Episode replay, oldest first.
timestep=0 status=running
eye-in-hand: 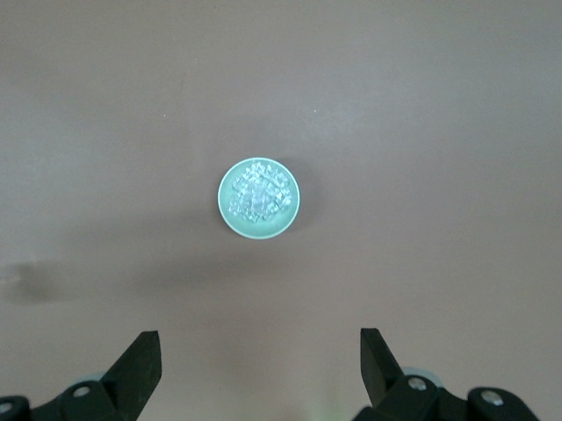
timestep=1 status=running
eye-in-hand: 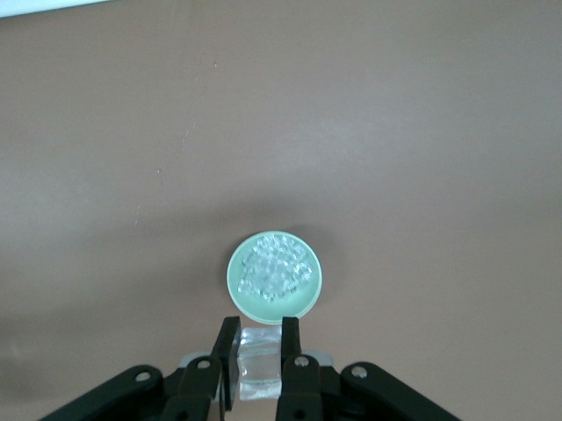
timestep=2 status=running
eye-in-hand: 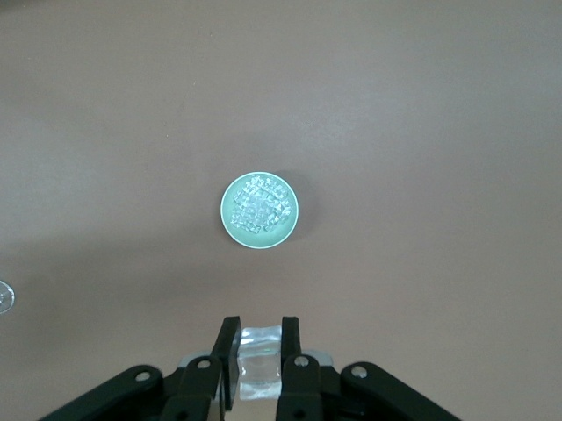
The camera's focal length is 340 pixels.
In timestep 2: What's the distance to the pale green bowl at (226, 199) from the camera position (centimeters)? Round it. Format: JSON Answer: {"result_cm": 60}
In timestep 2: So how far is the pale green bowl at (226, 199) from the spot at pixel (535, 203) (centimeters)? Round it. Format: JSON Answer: {"result_cm": 58}
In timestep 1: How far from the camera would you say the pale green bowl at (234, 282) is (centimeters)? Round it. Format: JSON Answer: {"result_cm": 50}
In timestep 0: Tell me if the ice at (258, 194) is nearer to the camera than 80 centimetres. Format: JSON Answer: {"result": true}
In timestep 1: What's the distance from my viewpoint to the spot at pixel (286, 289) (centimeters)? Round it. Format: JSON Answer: {"result_cm": 51}
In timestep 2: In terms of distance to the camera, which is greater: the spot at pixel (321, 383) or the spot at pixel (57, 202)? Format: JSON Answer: {"result": "spot at pixel (57, 202)"}
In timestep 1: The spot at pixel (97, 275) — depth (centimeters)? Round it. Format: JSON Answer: {"result_cm": 53}
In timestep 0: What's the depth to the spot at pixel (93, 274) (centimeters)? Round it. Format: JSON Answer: {"result_cm": 63}
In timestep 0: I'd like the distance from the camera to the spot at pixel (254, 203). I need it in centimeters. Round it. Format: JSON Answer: {"result_cm": 59}
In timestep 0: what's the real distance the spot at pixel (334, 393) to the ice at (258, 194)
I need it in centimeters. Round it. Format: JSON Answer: {"result_cm": 43}
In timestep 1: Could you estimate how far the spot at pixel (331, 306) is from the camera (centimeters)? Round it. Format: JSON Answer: {"result_cm": 54}
